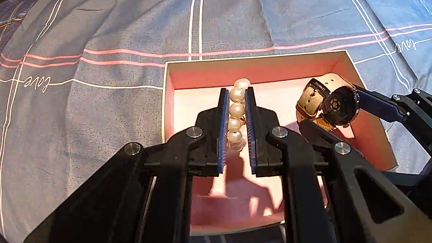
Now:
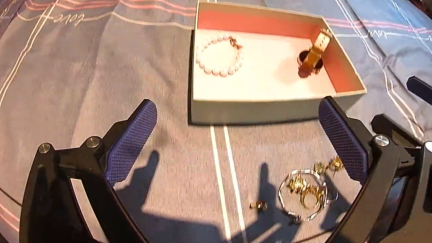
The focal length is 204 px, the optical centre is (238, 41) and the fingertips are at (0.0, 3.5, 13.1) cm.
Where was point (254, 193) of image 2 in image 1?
out of view
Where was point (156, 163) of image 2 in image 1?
out of view
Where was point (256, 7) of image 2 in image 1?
[250, 56]
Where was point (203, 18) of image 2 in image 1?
[177, 79]
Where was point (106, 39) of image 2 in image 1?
[71, 116]
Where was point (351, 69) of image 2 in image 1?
[383, 133]
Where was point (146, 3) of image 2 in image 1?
[111, 58]
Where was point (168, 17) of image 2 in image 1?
[139, 74]
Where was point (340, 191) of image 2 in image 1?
out of view
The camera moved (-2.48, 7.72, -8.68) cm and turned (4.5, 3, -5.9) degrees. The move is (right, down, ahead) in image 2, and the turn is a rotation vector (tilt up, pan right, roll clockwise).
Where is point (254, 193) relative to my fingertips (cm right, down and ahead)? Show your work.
In image 1: out of view, so can't triangulate
Estimated depth ≈ 14.5 cm
Right of the camera ≈ 1.5 cm
Down from the camera ≈ 13.6 cm
From the fingertips = (right, down, depth) - fingertips = (1.5, 13.6, 14.5) - (0.0, 3.5, 13.1) = (1.5, 10.1, 1.4) cm
Between the fingers? no
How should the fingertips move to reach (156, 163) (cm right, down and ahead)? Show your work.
In image 1: out of view, so can't triangulate
Estimated depth ≈ 14.7 cm
Right of the camera ≈ -7.3 cm
Down from the camera ≈ 10.9 cm
From the fingertips = (right, down, depth) - fingertips = (-7.3, 10.9, 14.7) - (0.0, 3.5, 13.1) = (-7.3, 7.4, 1.6) cm
Between the fingers? no
